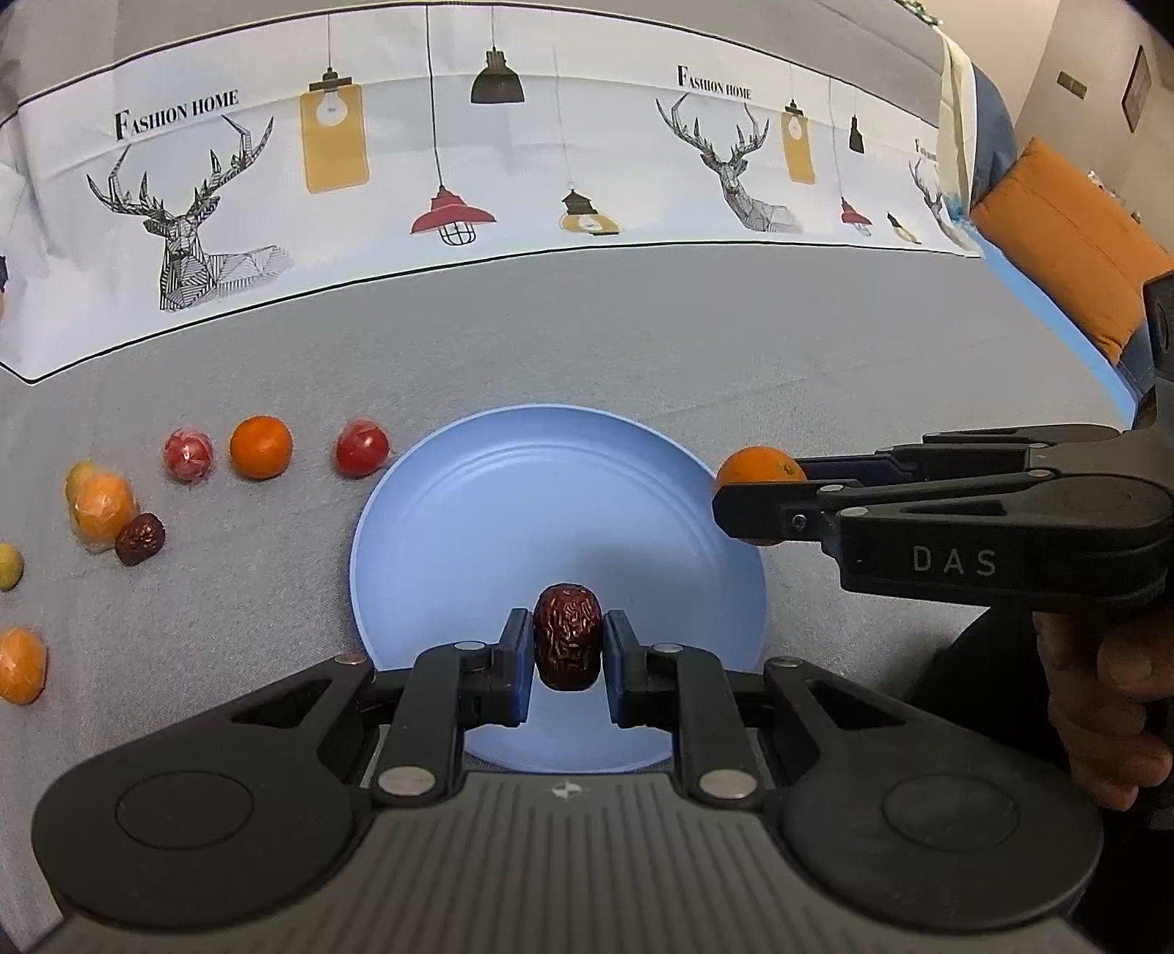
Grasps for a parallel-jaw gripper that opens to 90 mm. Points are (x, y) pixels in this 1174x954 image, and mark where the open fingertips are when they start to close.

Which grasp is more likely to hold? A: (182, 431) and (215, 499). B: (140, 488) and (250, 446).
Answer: A

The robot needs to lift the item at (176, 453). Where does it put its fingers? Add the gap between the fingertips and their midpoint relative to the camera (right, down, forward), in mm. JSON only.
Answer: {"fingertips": [[201, 508], [205, 421]], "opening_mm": 69, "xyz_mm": [-214, -17, 266]}

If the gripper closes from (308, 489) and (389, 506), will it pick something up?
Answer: No

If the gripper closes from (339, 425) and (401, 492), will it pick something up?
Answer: No

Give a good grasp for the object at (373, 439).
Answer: [[328, 443], [404, 456]]

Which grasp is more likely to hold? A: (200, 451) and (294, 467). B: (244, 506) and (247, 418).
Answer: B

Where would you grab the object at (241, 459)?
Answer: [[248, 507], [272, 409]]

